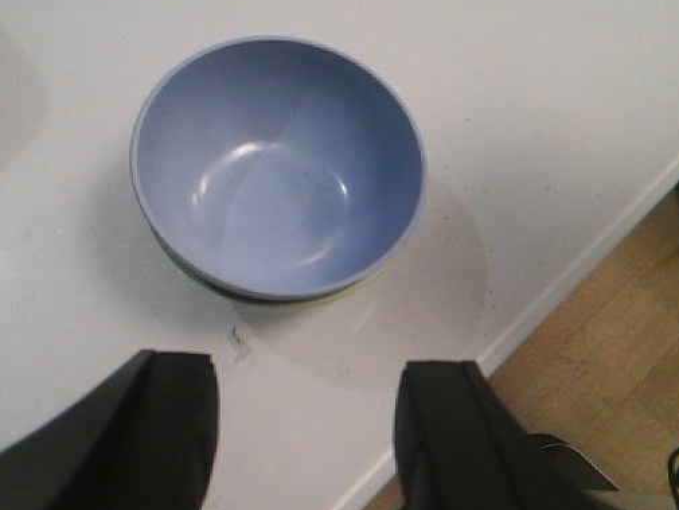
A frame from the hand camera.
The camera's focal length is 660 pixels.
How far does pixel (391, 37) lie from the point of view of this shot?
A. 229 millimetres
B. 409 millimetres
B
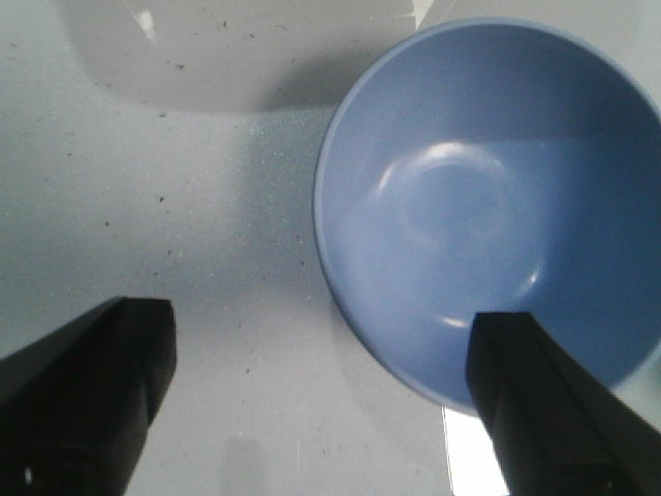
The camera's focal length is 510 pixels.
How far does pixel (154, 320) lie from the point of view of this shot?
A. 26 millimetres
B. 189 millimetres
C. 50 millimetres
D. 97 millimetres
D
